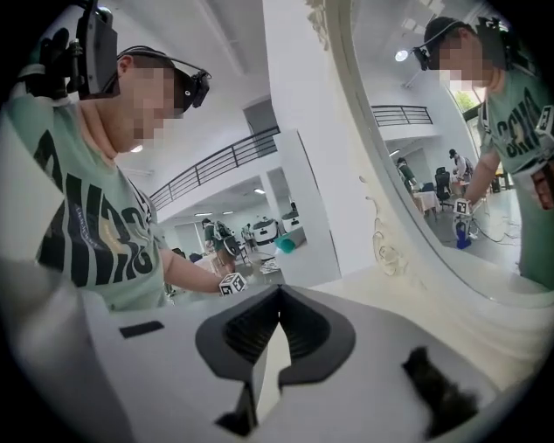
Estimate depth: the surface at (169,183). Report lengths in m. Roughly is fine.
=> 4.32 meters
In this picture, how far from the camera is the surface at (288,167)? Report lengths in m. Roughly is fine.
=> 1.27 meters
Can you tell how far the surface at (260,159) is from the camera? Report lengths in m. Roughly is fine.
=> 3.65 meters
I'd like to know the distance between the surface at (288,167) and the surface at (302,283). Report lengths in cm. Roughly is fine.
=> 126 centimeters
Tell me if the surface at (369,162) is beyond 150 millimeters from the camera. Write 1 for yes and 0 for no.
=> 1
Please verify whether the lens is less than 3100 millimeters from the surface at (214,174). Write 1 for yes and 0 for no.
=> 0
